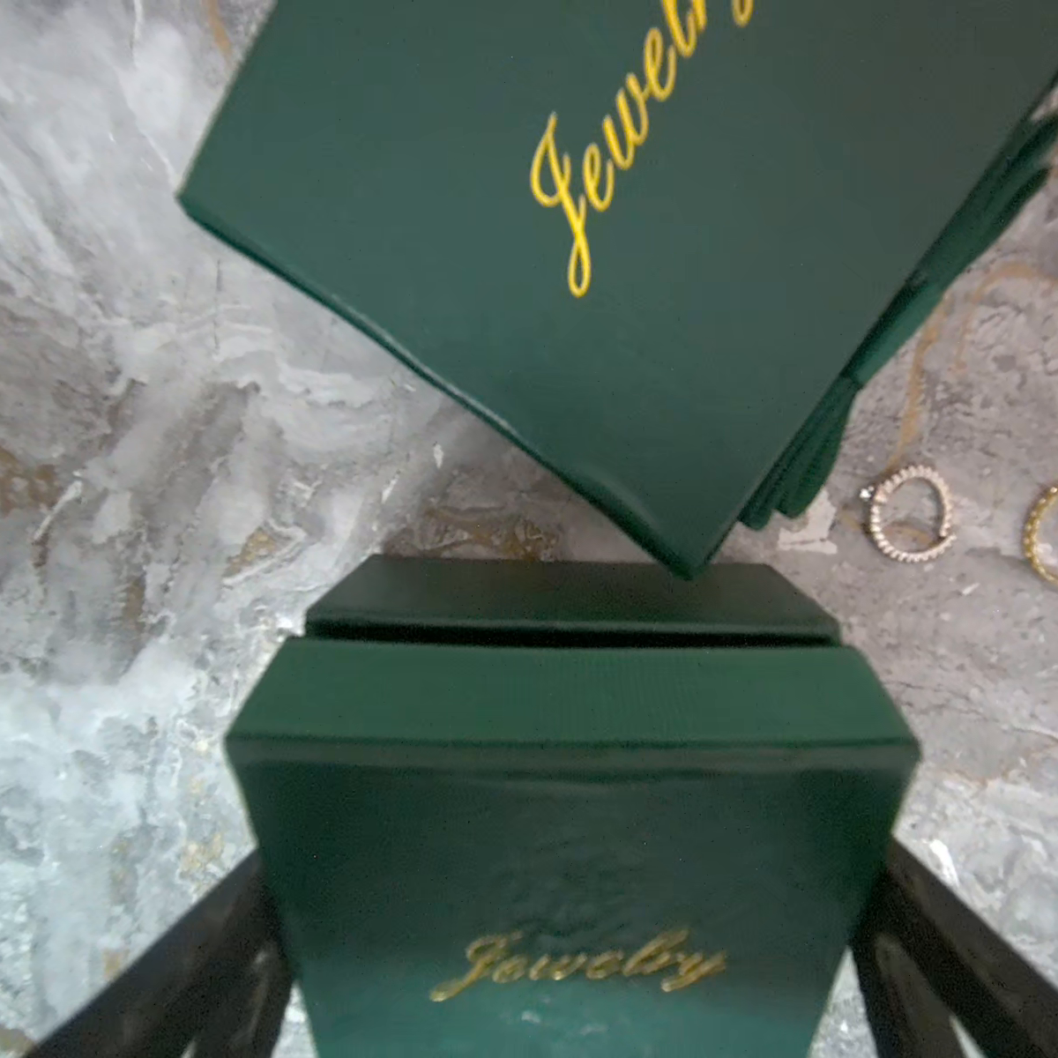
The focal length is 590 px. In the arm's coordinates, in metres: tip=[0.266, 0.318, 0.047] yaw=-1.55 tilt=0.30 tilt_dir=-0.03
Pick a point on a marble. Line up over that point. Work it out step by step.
Marble: pixel (46, 458)
Going straight down, the gripper lands at: (585, 742)
Error right in the image ≈ -0.106 m
Error up in the image ≈ 0.057 m
Image right, in the arm's axes = (cos(yaw), sin(yaw)) = (cos(-1.55), sin(-1.55)) = (0.021, -1.000)
Image up, in the arm's axes = (-sin(yaw), cos(yaw)) = (1.000, 0.021)
Move = error right × image right + error up × image up = -0.106 × (0.021, -1.000) + 0.057 × (1.000, 0.021) = (0.055, 0.107) m
Goal = tip + move = (0.266, 0.318) + (0.055, 0.107) = (0.321, 0.425) m
Distance to move = √(0.055² + 0.107²) = 0.120 m
Already lined up (within 0.02 m)? 0.120 ≥ 0.02, so no
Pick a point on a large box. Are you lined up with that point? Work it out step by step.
Large box: pixel (596, 274)
Going straight down, the gripper lands at: (585, 742)
Error right in the image ≈ 0.001 m
Error up in the image ≈ 0.083 m
Image right, in the arm's axes = (cos(yaw), sin(yaw)) = (cos(-1.55), sin(-1.55)) = (0.021, -1.000)
Image up, in the arm's axes = (-sin(yaw), cos(yaw)) = (1.000, 0.021)
Move = error right × image right + error up × image up = 0.001 × (0.021, -1.000) + 0.083 × (1.000, 0.021) = (0.083, 0.001) m
Goal = tip + move = (0.266, 0.318) + (0.083, 0.001) = (0.349, 0.319) m
Distance to move = √(0.083² + 0.001²) = 0.083 m
Lined up (within 0.02 m)? 0.083 ≥ 0.02, so no
